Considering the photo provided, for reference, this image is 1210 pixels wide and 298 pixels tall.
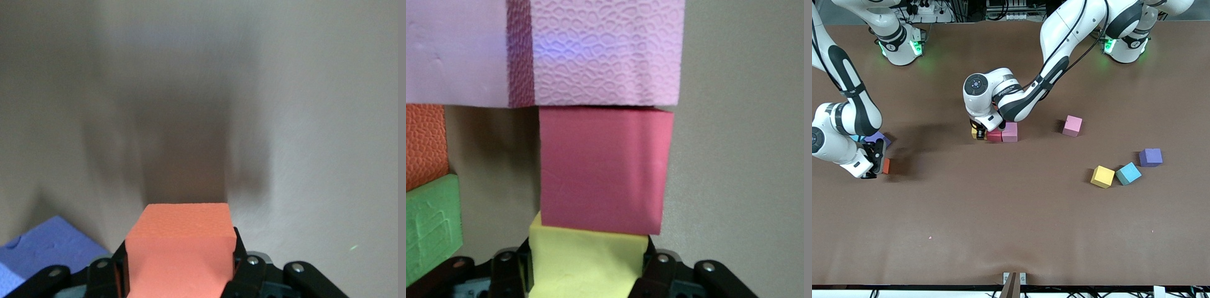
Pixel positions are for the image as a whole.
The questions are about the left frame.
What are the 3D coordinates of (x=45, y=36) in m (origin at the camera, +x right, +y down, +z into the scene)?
(-0.122, -0.089, 0.187)

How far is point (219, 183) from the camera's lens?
187mm

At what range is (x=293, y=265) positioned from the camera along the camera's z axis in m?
0.11

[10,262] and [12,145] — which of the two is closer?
[10,262]

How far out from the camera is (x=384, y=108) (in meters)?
0.17

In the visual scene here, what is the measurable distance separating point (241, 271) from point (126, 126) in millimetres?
134

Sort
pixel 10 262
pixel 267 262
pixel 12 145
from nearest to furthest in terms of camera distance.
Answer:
pixel 267 262
pixel 10 262
pixel 12 145

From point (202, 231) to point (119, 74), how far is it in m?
0.13

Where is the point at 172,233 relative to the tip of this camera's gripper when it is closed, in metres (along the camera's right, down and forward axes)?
(-0.004, -0.015, -0.035)

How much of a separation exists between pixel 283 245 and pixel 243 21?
17.3 centimetres

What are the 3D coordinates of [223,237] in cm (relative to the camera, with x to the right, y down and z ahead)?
(1.2, 4.6, 12.5)

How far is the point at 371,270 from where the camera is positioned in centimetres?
18.3

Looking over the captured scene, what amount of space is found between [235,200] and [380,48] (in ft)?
0.49

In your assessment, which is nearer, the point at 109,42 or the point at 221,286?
the point at 221,286

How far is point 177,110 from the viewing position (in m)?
0.18

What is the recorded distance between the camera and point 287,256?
0.616ft

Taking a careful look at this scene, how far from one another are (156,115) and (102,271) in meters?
0.11

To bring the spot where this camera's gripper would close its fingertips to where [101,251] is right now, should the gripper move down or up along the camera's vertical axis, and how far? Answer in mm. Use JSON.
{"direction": "down", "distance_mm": 23}

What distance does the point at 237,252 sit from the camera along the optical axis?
0.407 feet

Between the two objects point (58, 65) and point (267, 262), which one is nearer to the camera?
point (267, 262)

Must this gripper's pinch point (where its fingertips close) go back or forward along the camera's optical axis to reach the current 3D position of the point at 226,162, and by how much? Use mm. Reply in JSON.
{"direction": "forward", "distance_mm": 21}

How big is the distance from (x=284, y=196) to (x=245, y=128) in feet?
0.20

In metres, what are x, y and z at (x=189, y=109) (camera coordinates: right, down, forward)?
(-0.008, -0.031, 0.183)

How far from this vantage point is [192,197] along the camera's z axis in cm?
19.0

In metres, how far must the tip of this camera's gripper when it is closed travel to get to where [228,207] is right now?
0.04

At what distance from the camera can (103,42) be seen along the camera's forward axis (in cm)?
18.4

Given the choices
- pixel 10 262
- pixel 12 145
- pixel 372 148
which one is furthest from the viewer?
pixel 12 145
